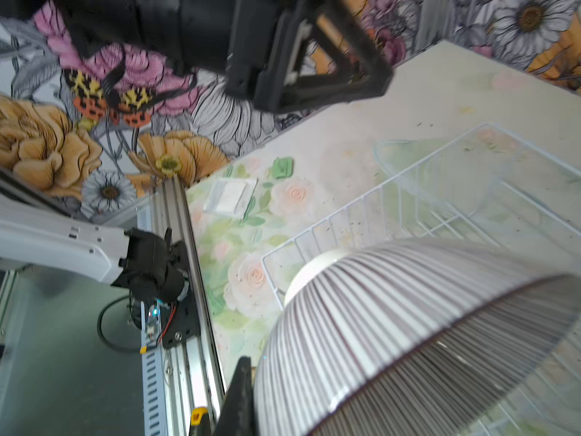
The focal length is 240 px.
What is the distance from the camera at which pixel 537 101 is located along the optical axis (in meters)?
0.48

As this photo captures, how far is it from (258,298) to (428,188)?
1.098 feet

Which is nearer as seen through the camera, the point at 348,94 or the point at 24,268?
the point at 348,94

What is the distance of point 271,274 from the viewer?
424mm

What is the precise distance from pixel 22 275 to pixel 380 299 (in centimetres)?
93.4

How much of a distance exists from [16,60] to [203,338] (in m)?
0.54

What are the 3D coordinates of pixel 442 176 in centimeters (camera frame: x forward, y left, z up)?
(45.0, -25.0, 6.4)

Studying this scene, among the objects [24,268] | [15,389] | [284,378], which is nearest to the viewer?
[284,378]

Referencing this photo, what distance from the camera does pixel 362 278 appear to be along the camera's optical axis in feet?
0.23

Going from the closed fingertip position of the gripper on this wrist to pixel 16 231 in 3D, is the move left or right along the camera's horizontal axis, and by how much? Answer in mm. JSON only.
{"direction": "left", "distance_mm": 291}

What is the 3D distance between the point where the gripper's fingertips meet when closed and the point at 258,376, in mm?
17

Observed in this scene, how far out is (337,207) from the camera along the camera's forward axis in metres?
0.46

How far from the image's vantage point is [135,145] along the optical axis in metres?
0.54

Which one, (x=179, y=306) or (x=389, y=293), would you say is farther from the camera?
(x=179, y=306)

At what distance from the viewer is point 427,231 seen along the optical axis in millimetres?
404

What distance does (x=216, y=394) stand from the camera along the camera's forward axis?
34.2 cm

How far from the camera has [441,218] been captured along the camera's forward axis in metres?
0.41

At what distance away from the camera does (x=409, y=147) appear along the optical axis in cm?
49.7

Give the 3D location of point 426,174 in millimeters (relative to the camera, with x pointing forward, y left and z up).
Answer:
(458, -229, 67)

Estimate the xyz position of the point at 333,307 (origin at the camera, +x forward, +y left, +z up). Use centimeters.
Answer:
(6.7, -1.1, -2.3)

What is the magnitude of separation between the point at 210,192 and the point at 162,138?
6.52 inches

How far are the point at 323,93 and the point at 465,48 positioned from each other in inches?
24.72

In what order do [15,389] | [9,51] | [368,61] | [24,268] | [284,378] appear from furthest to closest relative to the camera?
[24,268]
[15,389]
[9,51]
[368,61]
[284,378]

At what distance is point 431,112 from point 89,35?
1.835 feet

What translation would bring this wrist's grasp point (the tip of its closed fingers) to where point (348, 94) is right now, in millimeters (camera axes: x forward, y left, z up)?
(72, -48, 127)

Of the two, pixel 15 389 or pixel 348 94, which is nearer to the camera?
pixel 348 94

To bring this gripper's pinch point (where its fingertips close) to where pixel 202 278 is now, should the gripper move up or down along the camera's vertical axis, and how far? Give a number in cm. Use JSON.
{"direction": "down", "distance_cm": 5.7}
